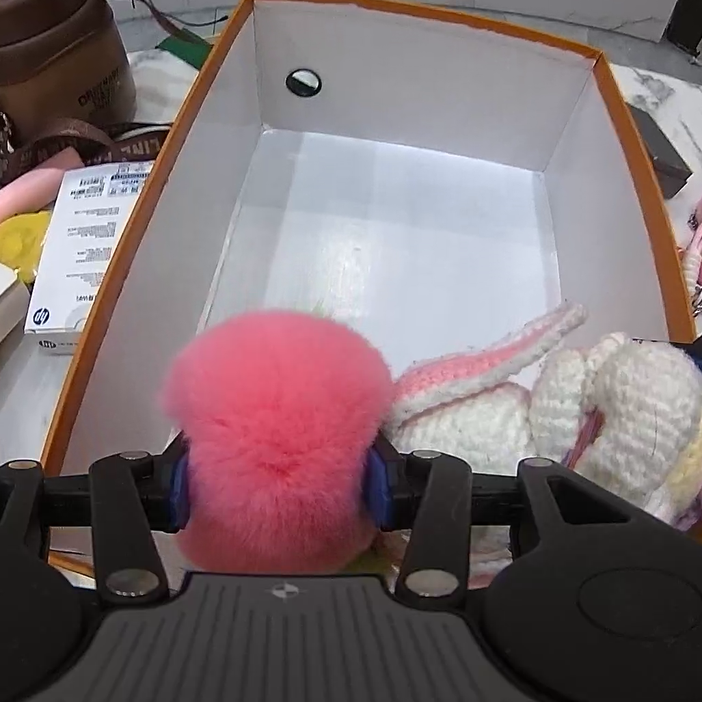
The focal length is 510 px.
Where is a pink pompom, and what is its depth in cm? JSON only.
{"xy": [275, 410], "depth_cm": 11.8}
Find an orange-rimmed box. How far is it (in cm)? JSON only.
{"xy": [418, 239], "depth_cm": 30.2}
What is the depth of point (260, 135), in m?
0.34
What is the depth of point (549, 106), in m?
0.27
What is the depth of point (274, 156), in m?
0.34
